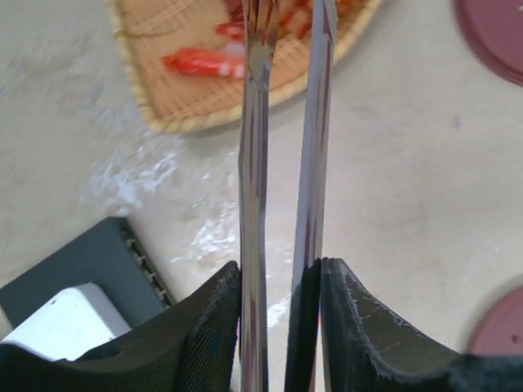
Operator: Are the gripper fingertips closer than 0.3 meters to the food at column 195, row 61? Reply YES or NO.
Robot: YES
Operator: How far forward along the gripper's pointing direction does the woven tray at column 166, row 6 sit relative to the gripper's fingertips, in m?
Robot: Around 0.233 meters to go.
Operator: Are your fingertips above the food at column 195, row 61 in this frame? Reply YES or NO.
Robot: NO.
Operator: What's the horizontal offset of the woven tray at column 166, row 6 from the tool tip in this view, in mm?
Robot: Roughly 98 millimeters to the left for the woven tray at column 166, row 6.
